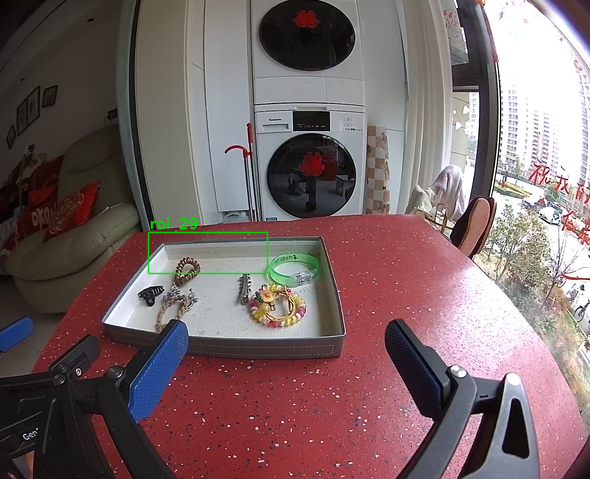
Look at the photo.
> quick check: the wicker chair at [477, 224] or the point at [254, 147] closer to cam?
wicker chair at [477, 224]
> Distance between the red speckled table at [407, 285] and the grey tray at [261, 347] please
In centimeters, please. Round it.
24
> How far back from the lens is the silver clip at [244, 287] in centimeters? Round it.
31
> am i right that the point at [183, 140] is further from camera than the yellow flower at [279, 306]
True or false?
true
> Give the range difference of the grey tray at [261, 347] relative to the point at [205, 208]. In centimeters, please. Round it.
-89
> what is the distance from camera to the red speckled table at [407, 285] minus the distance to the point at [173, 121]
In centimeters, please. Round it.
-49
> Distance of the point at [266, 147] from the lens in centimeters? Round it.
117
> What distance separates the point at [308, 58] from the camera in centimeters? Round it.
95
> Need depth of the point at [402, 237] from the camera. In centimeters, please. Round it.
46
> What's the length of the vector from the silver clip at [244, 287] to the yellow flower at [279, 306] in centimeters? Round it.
6
